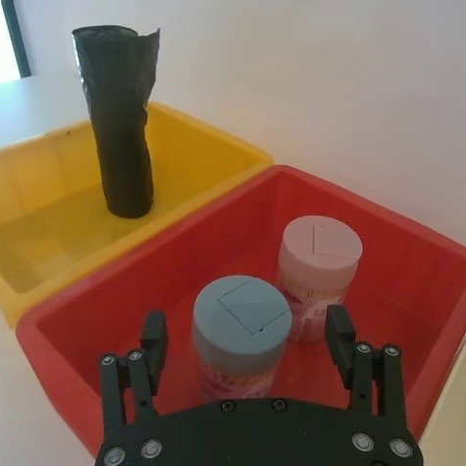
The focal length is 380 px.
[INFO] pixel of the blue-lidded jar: column 240, row 336
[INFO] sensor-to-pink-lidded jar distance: 22 centimetres
